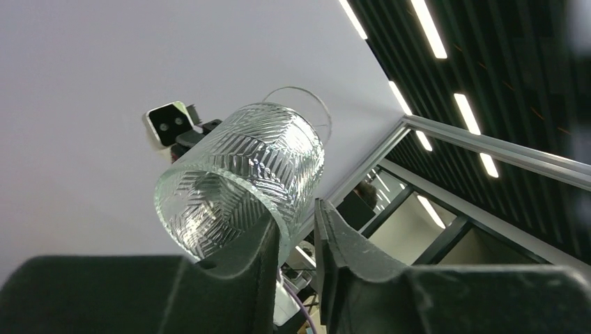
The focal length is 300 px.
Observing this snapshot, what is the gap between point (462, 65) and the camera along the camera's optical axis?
92.56 inches

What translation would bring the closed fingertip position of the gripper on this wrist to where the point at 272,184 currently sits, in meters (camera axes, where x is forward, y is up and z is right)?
(0.003, 0.010, -0.014)

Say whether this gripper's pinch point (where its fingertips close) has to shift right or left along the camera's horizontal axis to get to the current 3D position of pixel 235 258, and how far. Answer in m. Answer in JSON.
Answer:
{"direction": "left", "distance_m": 0.017}

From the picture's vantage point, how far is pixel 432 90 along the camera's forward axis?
2.825 metres

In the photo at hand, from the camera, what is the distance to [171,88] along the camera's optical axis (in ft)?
2.017

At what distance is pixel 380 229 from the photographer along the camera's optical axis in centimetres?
495.2

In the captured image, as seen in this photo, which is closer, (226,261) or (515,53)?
(226,261)

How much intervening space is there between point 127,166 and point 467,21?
2.346 m

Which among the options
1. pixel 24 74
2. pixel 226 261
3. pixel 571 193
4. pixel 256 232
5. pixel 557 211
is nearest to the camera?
pixel 226 261

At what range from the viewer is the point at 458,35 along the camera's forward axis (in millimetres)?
2091

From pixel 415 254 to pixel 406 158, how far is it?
4.847ft

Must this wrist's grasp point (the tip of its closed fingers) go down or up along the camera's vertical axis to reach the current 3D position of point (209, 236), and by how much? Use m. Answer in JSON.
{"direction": "down", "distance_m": 0.022}

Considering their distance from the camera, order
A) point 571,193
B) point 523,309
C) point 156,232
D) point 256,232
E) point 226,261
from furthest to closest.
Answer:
point 571,193 > point 156,232 > point 256,232 > point 226,261 > point 523,309

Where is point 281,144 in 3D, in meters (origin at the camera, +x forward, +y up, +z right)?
(0.167, 0.013, -0.011)

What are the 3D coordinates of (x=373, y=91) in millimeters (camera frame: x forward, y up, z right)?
(805, 203, 195)

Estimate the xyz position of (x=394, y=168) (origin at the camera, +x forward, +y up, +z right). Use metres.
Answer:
(5.024, -0.028, 1.563)

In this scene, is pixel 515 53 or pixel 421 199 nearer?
pixel 515 53

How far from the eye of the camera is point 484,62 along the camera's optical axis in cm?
214.8

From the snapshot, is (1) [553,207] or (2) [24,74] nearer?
(2) [24,74]

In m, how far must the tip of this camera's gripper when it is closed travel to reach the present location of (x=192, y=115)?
0.250

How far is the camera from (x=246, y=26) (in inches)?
24.59

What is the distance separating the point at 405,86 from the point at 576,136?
59.99 inches

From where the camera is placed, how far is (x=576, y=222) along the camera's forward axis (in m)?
2.661

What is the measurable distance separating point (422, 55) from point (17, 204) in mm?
2759

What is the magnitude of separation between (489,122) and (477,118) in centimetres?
11.8

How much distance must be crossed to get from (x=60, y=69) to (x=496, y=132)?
2.908 meters

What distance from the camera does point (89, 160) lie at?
0.606 metres
